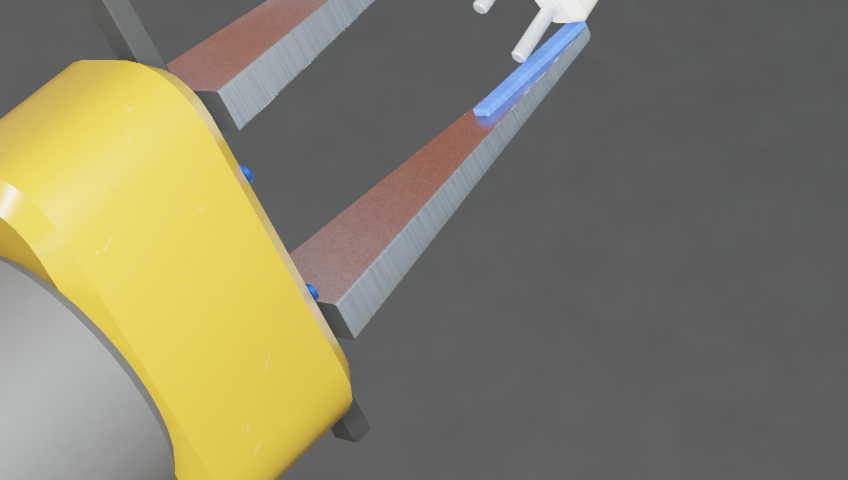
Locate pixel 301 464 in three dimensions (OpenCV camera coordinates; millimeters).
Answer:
(-105, 192, 1681)

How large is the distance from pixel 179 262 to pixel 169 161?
2.2cm

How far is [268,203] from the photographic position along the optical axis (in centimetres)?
185.9

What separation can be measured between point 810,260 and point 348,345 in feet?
1.397

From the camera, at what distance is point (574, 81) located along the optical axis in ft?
6.332

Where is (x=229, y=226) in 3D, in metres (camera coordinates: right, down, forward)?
(-0.043, -0.003, 0.432)

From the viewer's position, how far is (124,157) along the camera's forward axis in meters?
0.414

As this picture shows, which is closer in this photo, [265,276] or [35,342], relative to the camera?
[35,342]

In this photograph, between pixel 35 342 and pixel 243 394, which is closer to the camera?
pixel 35 342

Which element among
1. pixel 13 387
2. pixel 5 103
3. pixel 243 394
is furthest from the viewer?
pixel 5 103

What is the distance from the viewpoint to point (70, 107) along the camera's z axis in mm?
422

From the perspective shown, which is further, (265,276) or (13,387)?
(265,276)

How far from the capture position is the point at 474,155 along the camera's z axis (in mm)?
500

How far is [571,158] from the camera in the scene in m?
1.870

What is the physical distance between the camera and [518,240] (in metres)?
1.814

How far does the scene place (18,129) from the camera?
1.390 feet

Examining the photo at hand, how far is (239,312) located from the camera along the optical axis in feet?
1.428

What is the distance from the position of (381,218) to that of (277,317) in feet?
0.190

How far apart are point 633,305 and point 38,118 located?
1.368 metres

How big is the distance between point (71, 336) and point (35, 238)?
0.85 inches

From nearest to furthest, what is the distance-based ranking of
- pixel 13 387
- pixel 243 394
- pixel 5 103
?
pixel 13 387 → pixel 243 394 → pixel 5 103

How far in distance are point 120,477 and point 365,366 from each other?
1332mm

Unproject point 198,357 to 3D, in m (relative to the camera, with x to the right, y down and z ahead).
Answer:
(-0.049, 0.026, 0.429)
